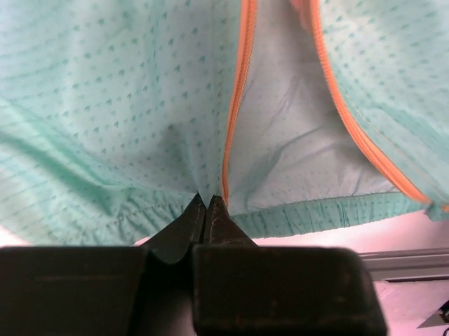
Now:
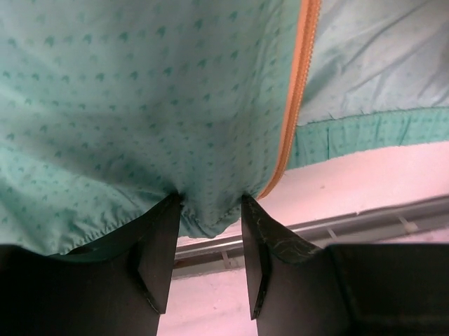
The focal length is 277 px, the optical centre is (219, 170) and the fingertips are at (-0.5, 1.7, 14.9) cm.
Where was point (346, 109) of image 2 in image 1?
[291, 196]
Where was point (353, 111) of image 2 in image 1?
[299, 198]
